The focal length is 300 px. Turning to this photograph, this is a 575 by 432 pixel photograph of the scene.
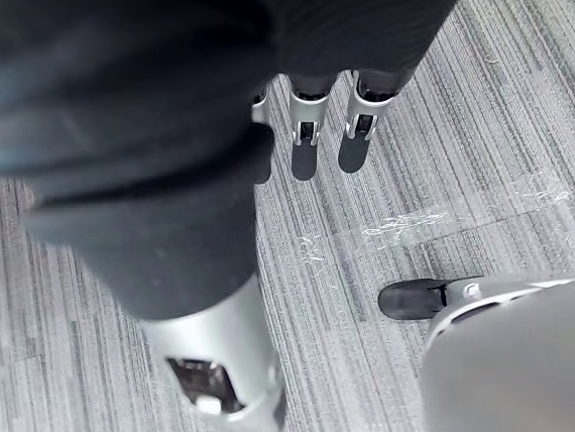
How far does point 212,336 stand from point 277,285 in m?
0.57

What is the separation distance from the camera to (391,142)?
1.963 feet

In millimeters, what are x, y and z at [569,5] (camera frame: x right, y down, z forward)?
(489, -365, 561)

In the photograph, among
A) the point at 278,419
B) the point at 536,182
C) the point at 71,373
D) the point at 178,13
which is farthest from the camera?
the point at 71,373

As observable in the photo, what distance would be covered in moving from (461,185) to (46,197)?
614mm

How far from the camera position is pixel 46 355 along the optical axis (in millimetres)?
754

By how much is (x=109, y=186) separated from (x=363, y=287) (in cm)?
56.5

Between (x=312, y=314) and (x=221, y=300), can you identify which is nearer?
(x=221, y=300)

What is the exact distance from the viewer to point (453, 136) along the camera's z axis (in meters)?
0.57

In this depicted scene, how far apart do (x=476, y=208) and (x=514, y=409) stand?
0.45 meters

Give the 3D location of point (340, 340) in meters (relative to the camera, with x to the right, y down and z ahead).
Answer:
(0.098, 0.233, 0.562)

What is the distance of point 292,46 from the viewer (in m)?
0.07

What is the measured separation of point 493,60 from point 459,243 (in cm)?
33.4

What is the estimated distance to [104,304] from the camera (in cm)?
71.6

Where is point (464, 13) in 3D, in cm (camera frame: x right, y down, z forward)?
(32.7, -37.5, 60.7)

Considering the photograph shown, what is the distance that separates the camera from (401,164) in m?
0.59

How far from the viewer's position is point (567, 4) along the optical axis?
562 millimetres

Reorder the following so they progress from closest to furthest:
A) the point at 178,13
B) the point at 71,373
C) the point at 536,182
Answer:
the point at 178,13 → the point at 536,182 → the point at 71,373

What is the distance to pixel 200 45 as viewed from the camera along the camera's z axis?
46 mm

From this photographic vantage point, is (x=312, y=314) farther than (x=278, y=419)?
Yes

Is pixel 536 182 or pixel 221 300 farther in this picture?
pixel 536 182

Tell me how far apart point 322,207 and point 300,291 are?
0.17m

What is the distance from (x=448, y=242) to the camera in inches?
21.39
